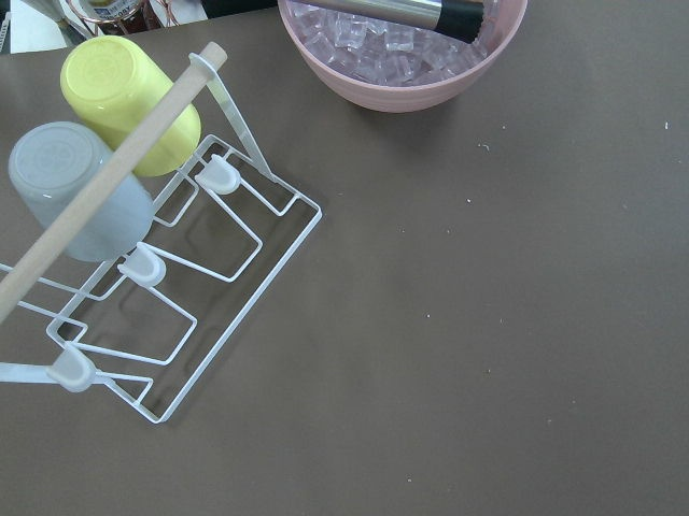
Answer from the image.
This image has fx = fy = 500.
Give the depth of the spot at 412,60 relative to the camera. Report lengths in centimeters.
42.8 centimeters.
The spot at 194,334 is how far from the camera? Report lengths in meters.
0.429 meters.
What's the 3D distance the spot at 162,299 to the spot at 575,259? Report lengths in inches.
14.1 inches.
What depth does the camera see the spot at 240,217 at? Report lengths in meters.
0.452 meters.
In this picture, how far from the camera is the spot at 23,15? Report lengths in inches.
20.3 inches.
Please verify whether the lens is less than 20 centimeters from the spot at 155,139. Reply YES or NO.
NO.
